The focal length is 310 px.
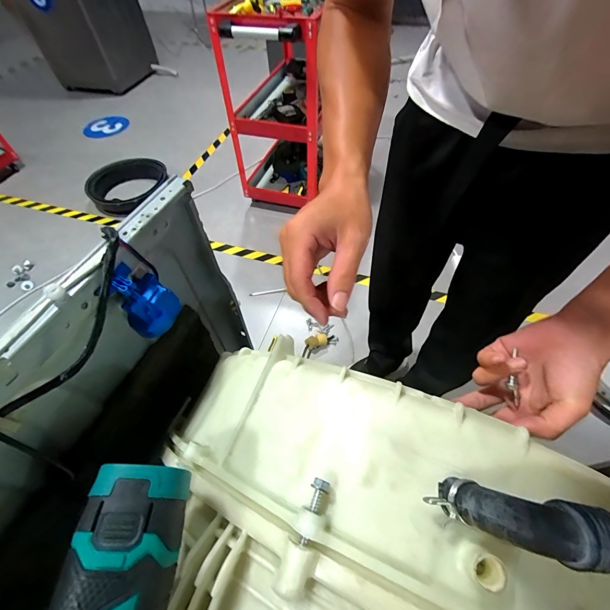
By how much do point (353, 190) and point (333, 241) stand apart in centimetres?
4.7

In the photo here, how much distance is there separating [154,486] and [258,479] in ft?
0.240

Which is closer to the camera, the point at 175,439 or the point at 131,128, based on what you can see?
the point at 175,439

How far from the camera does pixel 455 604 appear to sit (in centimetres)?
15.8

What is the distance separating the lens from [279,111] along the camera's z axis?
1.277 metres

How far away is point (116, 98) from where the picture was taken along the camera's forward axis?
2055 mm

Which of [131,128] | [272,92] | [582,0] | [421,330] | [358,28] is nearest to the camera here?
[582,0]

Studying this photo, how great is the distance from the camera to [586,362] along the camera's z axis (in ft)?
0.856

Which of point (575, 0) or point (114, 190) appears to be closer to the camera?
point (575, 0)

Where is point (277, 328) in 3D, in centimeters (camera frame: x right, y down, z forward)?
(-9.6, 8.4, 110.4)

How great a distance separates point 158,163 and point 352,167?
1.675 metres

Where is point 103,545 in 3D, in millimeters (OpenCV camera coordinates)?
(-97, 115, 150)

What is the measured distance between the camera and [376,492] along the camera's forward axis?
0.189 m

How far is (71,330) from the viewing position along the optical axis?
23.1 cm

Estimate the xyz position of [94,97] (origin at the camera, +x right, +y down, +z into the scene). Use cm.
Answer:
(-139.0, -136.6, 206.7)

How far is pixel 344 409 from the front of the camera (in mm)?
221

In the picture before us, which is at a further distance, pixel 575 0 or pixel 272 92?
pixel 272 92

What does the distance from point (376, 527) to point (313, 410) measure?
79 millimetres

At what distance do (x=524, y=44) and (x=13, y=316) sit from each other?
5.316 ft

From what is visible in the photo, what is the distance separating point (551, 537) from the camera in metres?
0.137

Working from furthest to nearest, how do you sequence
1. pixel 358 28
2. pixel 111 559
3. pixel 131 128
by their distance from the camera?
1. pixel 131 128
2. pixel 358 28
3. pixel 111 559

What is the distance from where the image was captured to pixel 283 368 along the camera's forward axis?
0.863 ft

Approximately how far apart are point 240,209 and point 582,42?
4.730 ft
